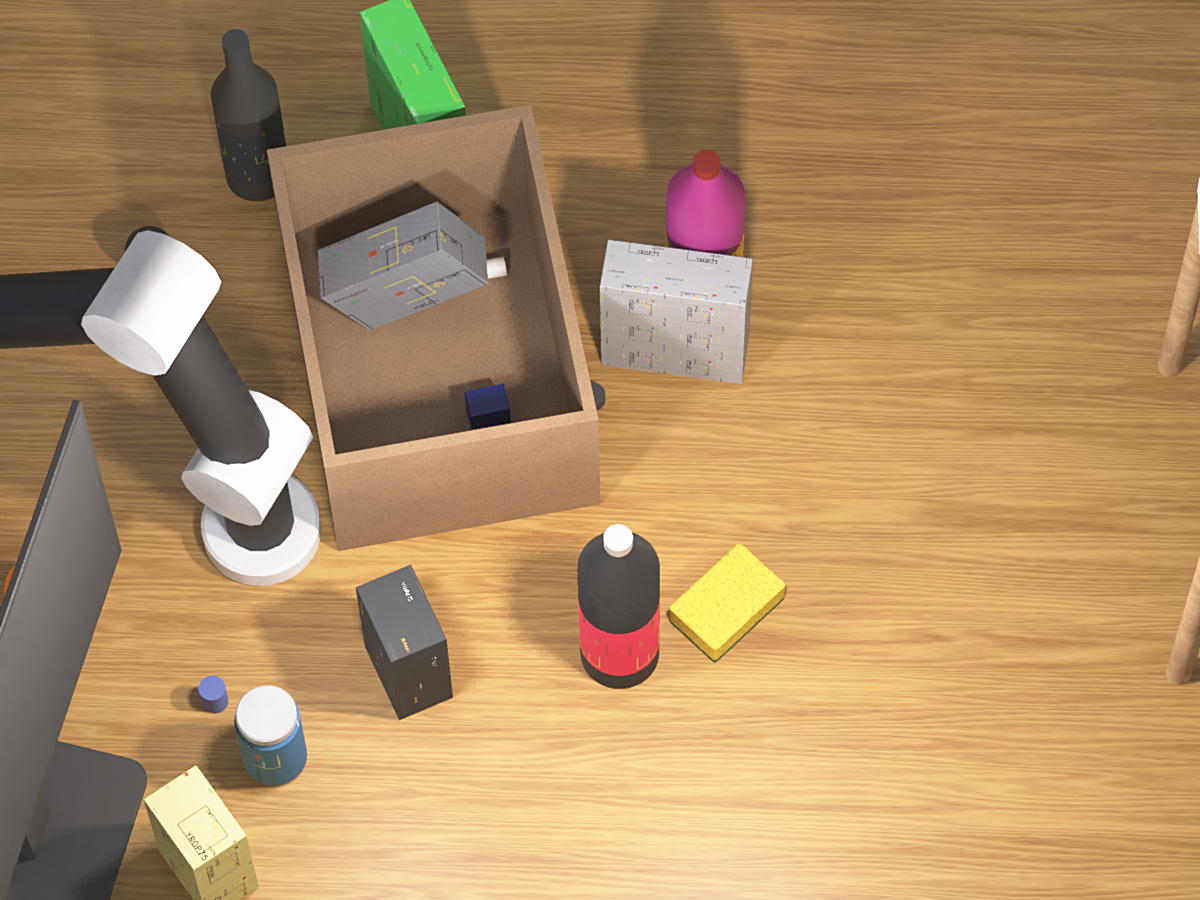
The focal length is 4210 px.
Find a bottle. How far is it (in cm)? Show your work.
Pixel: (246, 119)
Endpoints: (215, 120), (280, 109)
Span in the image = √((280 − 215)² + (120 − 109)²) = 66 px
Real span ≈ 7.5 cm
Distance = focal length × real span ÷ span in the image = 4210 × 7.5 ÷ 66 = 478.4 cm
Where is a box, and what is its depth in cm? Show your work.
Pixel: (402, 266)
Endpoints: (322, 297), (481, 235)
Span in the image = √((481 − 322)² + (297 − 235)²) = 171 px
Real span ≈ 19.4 cm
Distance = focal length × real span ÷ span in the image = 4210 × 19.4 ÷ 171 = 477.6 cm
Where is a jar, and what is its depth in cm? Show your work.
Pixel: (270, 735)
Endpoints: (239, 742), (302, 727)
Span in the image = √((302 − 239)² + (742 − 727)²) = 65 px
Real span ≈ 6.9 cm
Distance = focal length × real span ÷ span in the image = 4210 × 6.9 ÷ 65 = 446.9 cm
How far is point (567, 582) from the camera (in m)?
4.706
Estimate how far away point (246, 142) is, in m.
4.791
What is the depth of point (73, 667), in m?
4.489
